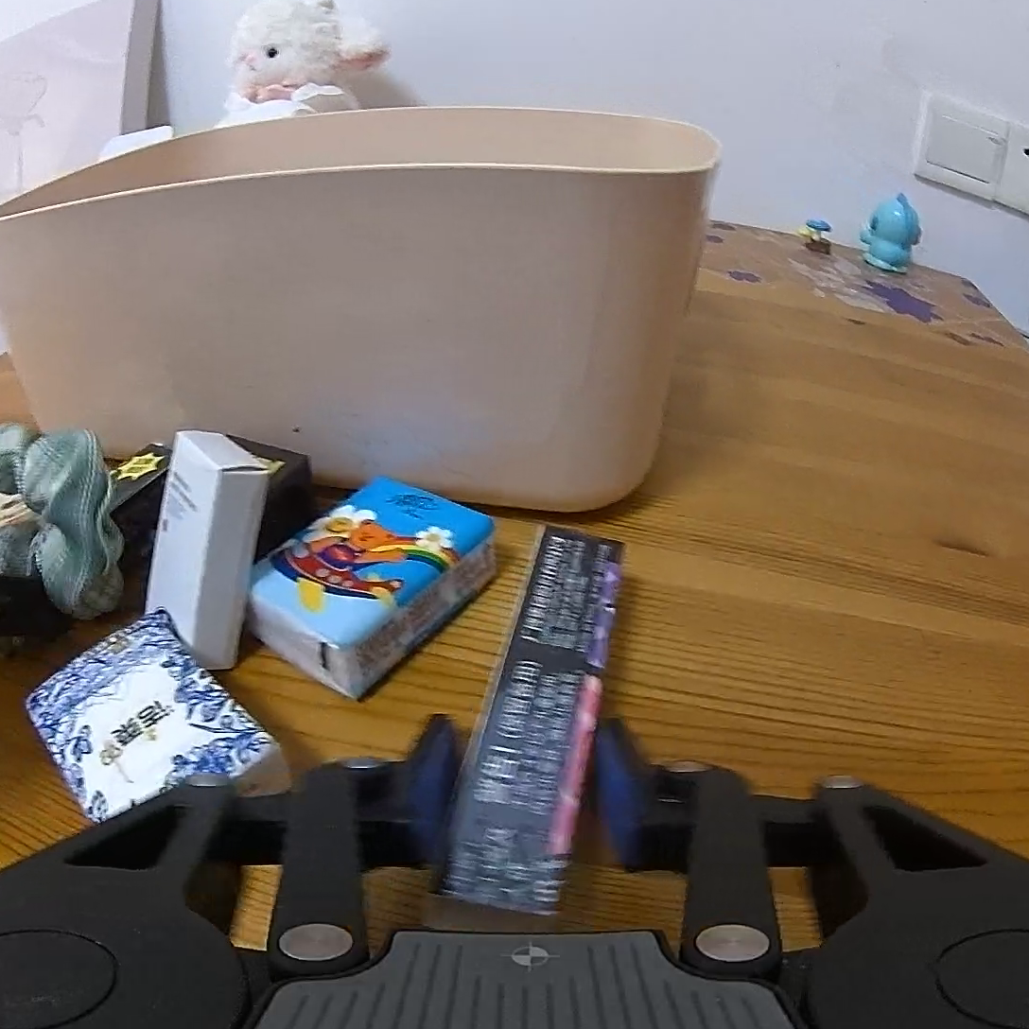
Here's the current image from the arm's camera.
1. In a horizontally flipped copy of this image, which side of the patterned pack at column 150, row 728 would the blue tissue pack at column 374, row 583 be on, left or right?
left
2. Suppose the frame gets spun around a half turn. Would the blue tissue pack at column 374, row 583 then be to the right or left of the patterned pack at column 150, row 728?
left
